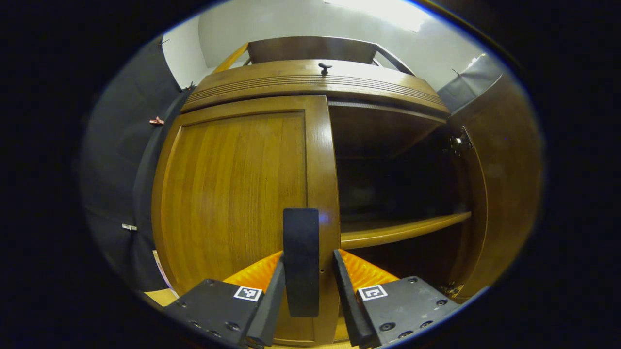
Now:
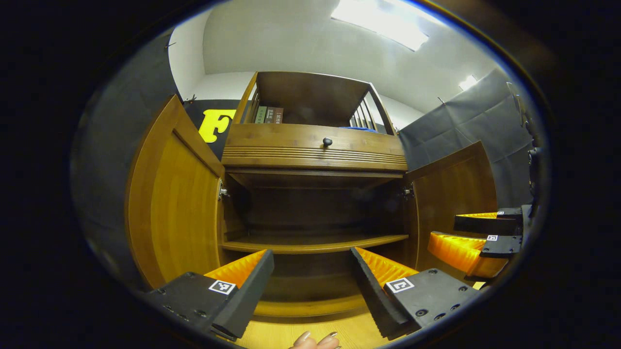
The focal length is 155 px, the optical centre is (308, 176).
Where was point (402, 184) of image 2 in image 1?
[448, 134]
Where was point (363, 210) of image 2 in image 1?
[392, 187]
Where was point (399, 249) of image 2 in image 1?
[452, 238]
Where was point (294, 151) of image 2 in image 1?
[276, 80]
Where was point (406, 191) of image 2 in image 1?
[457, 140]
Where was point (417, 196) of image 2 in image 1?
[475, 145]
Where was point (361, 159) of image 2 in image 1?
[383, 88]
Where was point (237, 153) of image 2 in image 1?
[201, 96]
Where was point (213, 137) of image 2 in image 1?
hidden
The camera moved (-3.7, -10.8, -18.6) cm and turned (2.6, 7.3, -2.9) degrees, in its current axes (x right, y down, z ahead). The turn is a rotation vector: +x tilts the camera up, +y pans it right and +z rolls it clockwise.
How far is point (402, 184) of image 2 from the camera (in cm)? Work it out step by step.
Same point in image 1: (448, 134)
Lens distortion: too large to triangulate
Depth ≈ 43.9 cm
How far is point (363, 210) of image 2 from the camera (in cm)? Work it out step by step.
Same point in image 1: (392, 187)
Lens distortion: too large to triangulate
Depth ≈ 72.9 cm
